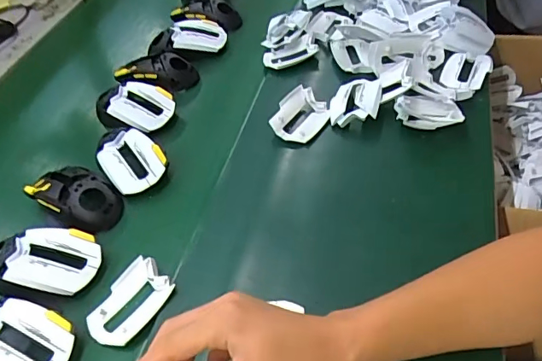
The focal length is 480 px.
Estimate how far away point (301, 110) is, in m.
0.585
